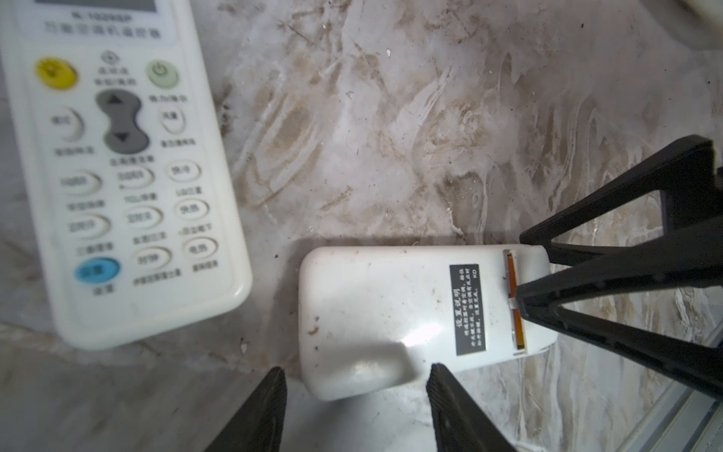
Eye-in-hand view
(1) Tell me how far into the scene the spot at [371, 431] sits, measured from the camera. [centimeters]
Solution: About 11.4 cm
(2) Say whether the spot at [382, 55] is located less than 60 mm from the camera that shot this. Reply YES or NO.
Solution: NO
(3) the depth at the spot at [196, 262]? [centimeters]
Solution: About 7.8 cm
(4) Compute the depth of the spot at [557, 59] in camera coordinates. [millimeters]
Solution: About 196 mm
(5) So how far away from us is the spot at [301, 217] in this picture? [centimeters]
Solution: About 11.3 cm
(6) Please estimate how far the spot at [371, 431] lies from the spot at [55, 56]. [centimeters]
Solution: About 16.3 cm
